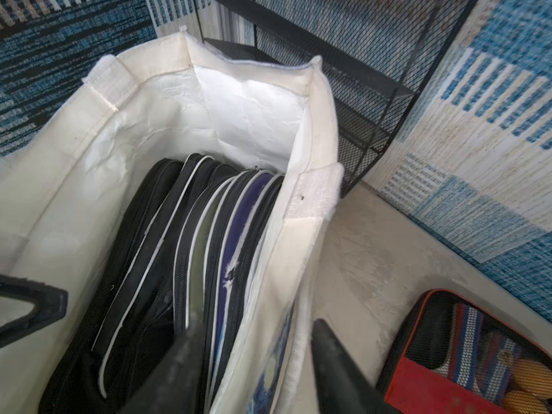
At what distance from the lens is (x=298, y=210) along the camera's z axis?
12.8cm

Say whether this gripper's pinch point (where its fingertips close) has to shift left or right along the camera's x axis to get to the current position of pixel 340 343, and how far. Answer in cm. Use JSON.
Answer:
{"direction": "right", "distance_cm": 2.7}

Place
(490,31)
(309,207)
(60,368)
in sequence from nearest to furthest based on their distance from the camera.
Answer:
(309,207) < (60,368) < (490,31)

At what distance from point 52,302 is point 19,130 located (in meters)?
0.380

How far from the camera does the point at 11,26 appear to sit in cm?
28.2

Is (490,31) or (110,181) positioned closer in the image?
(110,181)

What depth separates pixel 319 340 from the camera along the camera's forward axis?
0.251ft

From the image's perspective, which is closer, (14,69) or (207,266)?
(207,266)

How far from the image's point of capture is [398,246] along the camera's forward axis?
0.434 m

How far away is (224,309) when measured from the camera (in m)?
0.177

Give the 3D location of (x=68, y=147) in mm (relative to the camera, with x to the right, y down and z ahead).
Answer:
(-182, -49, 190)

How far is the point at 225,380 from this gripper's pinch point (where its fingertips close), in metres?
0.022

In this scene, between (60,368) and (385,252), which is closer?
(60,368)

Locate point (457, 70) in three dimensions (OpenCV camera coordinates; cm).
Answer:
(22.6, -16.1, 31.0)

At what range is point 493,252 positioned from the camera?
0.413 metres

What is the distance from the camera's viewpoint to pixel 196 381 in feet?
0.212

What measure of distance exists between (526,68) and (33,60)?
0.635 m

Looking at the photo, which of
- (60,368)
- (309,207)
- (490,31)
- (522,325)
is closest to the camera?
(309,207)

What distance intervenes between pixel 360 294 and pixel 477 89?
0.989 ft

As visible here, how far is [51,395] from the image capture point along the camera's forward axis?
182mm

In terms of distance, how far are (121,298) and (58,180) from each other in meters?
0.111

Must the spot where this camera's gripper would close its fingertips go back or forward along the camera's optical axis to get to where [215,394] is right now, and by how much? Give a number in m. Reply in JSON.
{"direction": "back", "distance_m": 0.027}

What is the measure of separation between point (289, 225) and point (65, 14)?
458mm

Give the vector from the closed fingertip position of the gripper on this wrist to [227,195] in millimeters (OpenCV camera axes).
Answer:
(-38, -59, 112)

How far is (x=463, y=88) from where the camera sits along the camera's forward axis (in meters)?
0.317

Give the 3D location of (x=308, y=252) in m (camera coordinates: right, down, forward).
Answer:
(0.015, 0.021, 0.116)

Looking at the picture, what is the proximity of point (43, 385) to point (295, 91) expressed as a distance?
306mm
